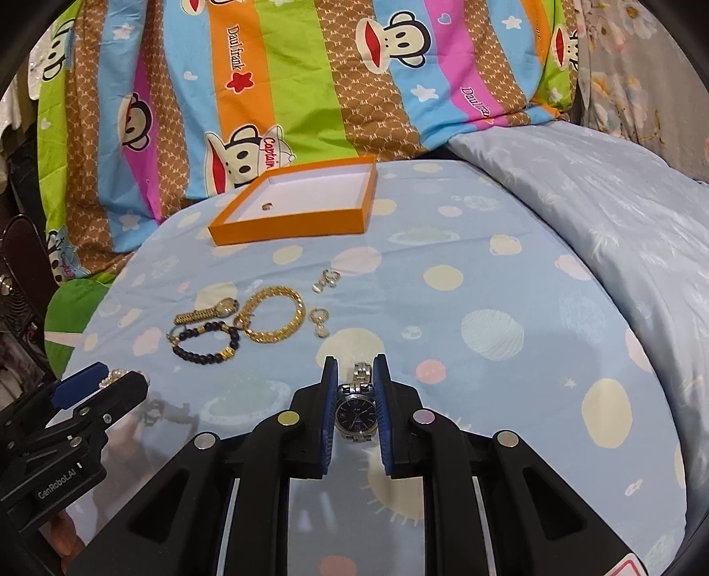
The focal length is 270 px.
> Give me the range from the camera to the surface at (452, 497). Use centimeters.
4.4
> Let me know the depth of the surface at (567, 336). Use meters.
0.168
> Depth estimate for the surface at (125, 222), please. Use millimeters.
519
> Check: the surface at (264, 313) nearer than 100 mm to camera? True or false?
false
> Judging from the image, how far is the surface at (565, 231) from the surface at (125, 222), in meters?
0.905
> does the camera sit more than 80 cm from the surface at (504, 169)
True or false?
false
